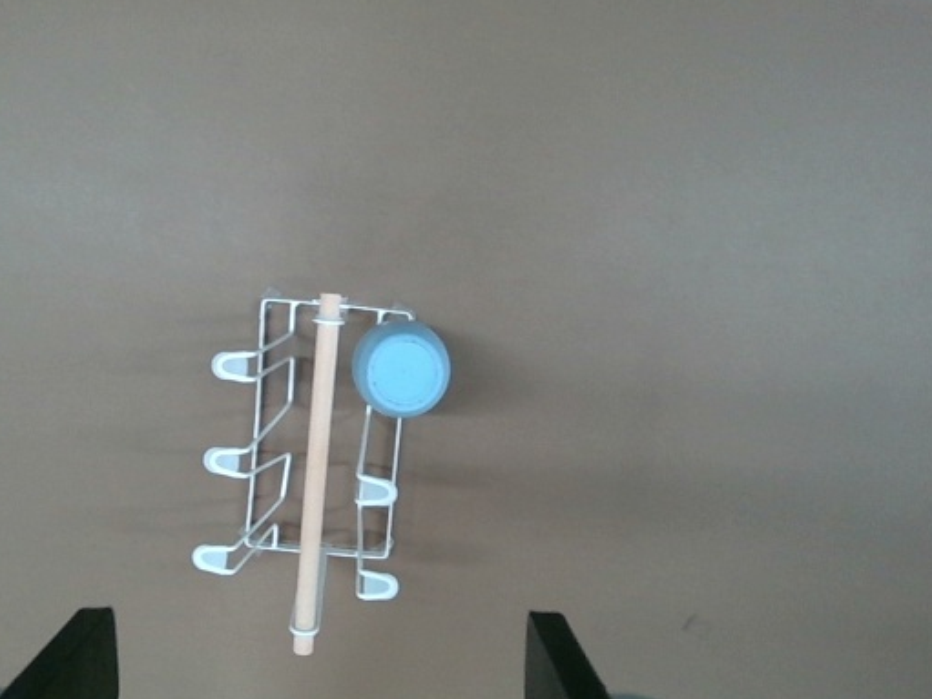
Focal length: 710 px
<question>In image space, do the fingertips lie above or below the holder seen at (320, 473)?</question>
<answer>Below</answer>
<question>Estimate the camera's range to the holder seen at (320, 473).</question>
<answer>~0.475 m</answer>
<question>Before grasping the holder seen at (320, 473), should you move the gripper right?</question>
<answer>No</answer>
